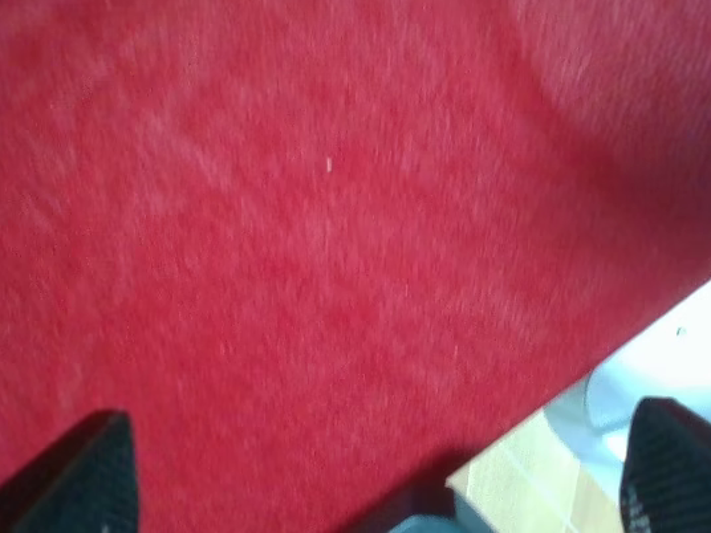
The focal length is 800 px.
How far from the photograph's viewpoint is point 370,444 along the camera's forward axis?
35.6cm

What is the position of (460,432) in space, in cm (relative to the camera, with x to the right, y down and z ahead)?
(4.6, 7.2, 35.4)

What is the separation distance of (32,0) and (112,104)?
0.157 feet

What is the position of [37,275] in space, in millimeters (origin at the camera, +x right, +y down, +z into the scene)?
(-132, 4, 337)

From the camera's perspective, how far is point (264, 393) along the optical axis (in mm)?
351

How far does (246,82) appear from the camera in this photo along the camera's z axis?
1.038 feet

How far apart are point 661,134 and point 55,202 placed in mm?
243

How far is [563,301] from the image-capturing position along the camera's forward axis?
13.23 inches

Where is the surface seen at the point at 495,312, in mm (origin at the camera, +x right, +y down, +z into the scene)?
(58, 19, 338)

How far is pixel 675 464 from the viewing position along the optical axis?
9.8cm

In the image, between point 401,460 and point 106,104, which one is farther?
point 401,460

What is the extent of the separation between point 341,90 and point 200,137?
5.9 cm

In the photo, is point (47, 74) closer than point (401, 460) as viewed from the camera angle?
Yes

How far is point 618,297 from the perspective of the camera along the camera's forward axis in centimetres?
33.5

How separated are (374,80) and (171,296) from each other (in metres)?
0.123

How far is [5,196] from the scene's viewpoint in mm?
329

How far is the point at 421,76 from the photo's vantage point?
313mm

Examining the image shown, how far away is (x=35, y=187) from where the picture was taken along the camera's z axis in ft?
1.077

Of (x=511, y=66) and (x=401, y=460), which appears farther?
(x=401, y=460)

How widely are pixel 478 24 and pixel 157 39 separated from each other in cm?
12.4

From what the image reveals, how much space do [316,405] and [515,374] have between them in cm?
8.6
